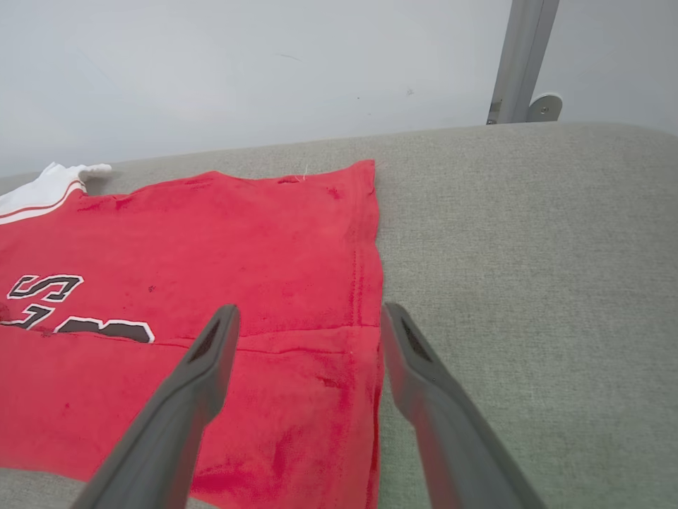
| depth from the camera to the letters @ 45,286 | 0.262 m. |
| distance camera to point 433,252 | 0.264 m. |
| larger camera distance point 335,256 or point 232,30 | Point 232,30. |
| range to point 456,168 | 0.324 m. |
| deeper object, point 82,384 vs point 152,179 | Point 152,179. |
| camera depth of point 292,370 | 0.207 m. |
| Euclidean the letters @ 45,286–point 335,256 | 0.241 m. |
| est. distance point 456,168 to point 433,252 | 0.103 m. |
